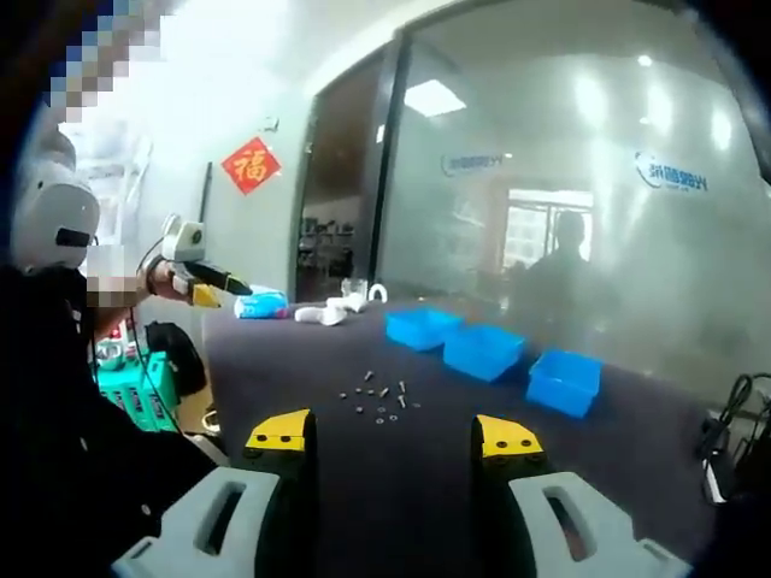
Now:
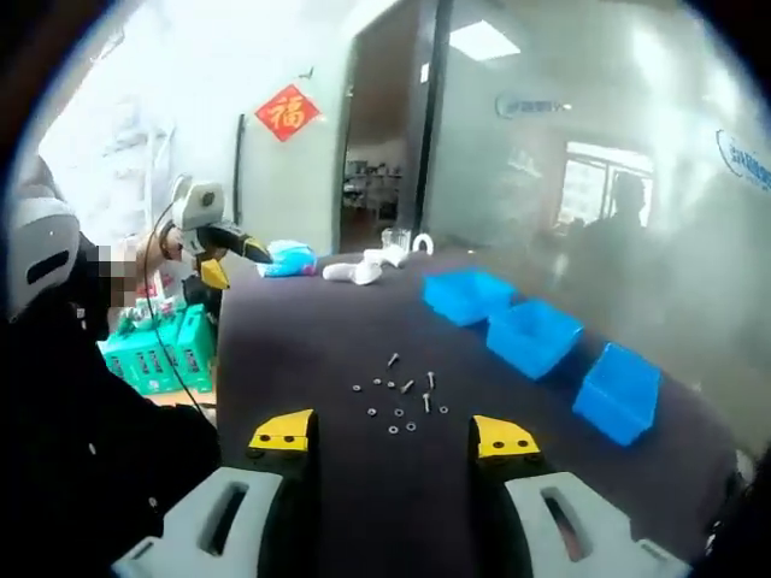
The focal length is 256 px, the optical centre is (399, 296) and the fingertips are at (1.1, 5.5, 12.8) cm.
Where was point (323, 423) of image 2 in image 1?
[319, 424]
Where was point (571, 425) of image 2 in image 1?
[529, 411]
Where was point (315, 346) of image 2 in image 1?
[296, 371]
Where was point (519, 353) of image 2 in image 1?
[473, 364]
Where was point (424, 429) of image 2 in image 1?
[405, 419]
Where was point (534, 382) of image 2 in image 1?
[489, 383]
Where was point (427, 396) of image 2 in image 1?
[401, 397]
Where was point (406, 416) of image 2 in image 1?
[388, 411]
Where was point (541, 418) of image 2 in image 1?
[502, 409]
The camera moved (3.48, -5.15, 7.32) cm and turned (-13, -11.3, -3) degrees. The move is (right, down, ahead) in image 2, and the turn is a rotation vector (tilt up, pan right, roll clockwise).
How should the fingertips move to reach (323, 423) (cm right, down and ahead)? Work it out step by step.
Match in image 1: (319, 424)
Lens distortion: large, but it has little effect on this depth
Without the rotation = (319, 424) rotated by (13, 11.3, 3) degrees = (372, 352)
Parallax in y = 352 - 423 = -71 px
Pixels from centre = 352 - 296 = 56 px
Depth = (focal length · move down - pixels from centre · move ahead) / parallax = (256 · (-5.15) - 56 · 7.32) / (-71) = (-1318.4 - 409.92) / (-71) = -1728.32 / (-71) = 24.3 cm
Right of the camera ≈ -8.2 cm
Down from the camera ≈ 13.7 cm
Offset = (right, down, depth) - fingertips = (-8.2, 13.7, 24.3) - (1.1, 5.5, 12.8) = (-9.3, 8.2, 11.5) cm
Between the fingers? no
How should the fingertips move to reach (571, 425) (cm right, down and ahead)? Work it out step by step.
Match in image 1: (529, 411)
Lens distortion: too large to triangulate
Depth by eye ≈ 23.5 cm
Right of the camera ≈ 21.5 cm
Down from the camera ≈ 16.2 cm
Offset = (right, down, depth) - fingertips = (21.5, 16.2, 23.5) - (1.1, 5.5, 12.8) = (20.4, 10.7, 10.7) cm
Between the fingers? no
